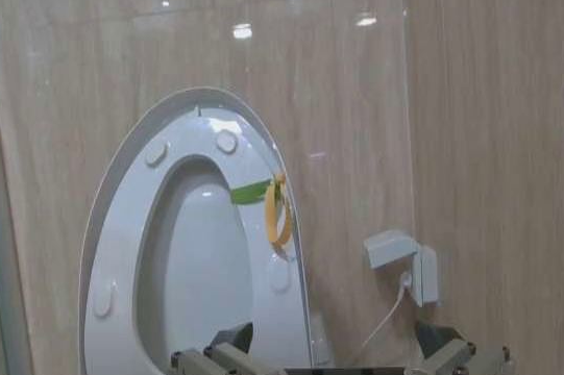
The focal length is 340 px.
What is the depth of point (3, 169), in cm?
88.1
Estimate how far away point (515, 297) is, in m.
0.504
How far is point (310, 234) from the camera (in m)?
0.911
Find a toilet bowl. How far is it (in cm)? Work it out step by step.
Position in the image: (180, 265)
Edge pixels: (81, 273), (307, 302)
Apparent size = √((307 − 81)² + (302 − 273)²) = 228 px
Actual size ≈ 38.0 cm
Depth = focal length × actual size ÷ apparent size = 340 × 38.0 ÷ 228 = 56.7 cm
